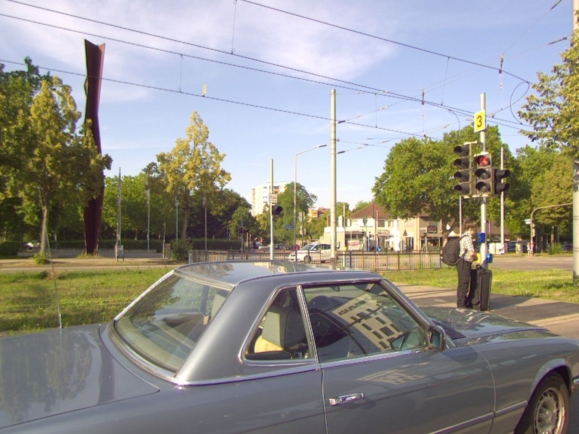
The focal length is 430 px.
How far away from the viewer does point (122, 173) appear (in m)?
61.8

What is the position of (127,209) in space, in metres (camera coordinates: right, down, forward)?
(-22.90, -1.02, 58.83)

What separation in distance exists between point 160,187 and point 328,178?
1569 cm

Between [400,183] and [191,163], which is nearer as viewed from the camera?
[191,163]

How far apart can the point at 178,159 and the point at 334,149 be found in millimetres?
12455

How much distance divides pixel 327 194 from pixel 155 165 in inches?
577

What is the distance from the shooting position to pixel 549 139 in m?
11.8

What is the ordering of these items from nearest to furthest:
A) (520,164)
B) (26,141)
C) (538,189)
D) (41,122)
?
(26,141) → (41,122) → (538,189) → (520,164)

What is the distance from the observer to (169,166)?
97.1 feet

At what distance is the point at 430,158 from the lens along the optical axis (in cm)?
5432

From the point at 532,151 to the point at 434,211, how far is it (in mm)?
23216

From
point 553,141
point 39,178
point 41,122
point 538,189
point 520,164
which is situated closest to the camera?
point 553,141

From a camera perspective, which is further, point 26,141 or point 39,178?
point 39,178

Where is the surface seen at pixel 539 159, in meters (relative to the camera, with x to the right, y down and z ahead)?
(38.44, -8.48, 69.24)

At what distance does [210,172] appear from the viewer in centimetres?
3066

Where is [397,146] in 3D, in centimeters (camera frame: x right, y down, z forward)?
(1412, -882, 5763)

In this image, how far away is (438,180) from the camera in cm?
5568

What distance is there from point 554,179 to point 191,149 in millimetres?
46543

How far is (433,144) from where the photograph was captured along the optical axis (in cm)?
5567

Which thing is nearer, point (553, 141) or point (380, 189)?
point (553, 141)

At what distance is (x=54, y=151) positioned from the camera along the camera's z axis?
24.4 metres

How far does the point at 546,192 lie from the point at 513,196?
21.0ft

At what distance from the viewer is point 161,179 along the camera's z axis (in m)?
30.4
